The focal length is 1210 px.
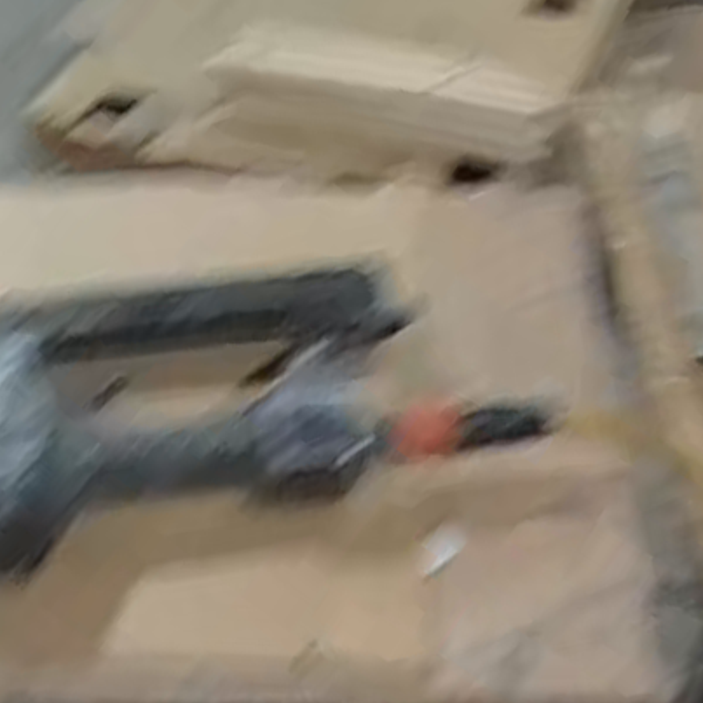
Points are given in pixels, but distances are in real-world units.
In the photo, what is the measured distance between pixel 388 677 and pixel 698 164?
2.372ft

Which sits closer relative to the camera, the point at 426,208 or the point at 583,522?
the point at 583,522

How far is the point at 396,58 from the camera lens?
2.169 m

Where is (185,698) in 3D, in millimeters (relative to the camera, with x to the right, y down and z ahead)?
(-71, 148, 515)

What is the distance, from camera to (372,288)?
63.2 centimetres

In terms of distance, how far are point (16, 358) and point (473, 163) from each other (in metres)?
1.725

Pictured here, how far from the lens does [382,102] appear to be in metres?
2.205

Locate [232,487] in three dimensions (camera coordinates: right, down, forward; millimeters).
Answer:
(-56, 64, 568)

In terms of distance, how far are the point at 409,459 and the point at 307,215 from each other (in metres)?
0.244

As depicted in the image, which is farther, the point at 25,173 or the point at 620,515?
the point at 25,173

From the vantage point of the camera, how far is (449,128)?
2182 millimetres

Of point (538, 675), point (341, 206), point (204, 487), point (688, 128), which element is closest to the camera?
point (538, 675)

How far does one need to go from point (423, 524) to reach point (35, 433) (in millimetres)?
182

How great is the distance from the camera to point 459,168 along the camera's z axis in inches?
88.15

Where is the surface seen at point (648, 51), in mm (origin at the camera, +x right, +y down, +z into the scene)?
(621, -631, 2595)

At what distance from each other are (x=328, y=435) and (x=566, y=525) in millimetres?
123

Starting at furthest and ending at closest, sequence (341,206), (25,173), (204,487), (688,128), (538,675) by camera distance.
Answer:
(25,173) → (688,128) → (341,206) → (204,487) → (538,675)

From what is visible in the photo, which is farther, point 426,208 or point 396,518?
point 426,208

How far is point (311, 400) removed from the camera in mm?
536

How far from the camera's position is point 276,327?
0.618 metres

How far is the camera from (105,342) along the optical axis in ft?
1.970

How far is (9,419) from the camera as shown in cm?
52.5

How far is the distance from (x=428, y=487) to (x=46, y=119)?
237.9 cm
